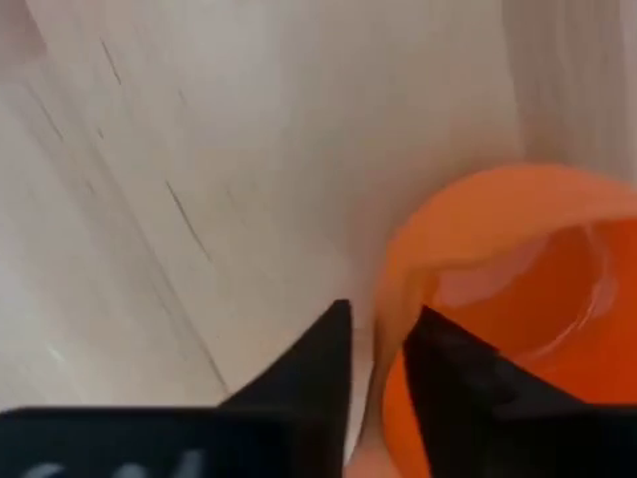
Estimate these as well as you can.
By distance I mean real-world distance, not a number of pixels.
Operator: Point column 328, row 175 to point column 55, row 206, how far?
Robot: 83 mm
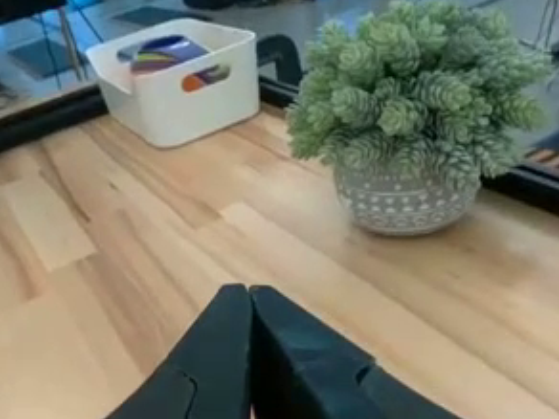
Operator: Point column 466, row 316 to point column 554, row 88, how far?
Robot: 2706 mm
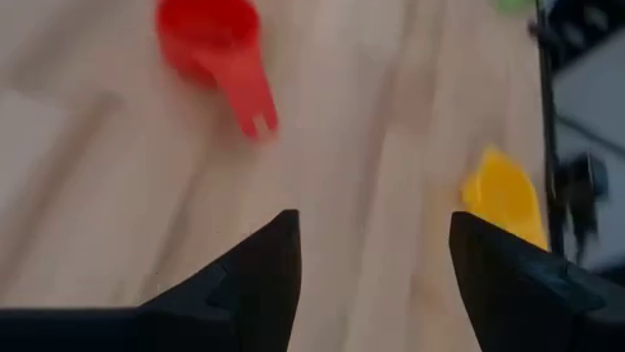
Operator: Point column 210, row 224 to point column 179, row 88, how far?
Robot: 113 mm
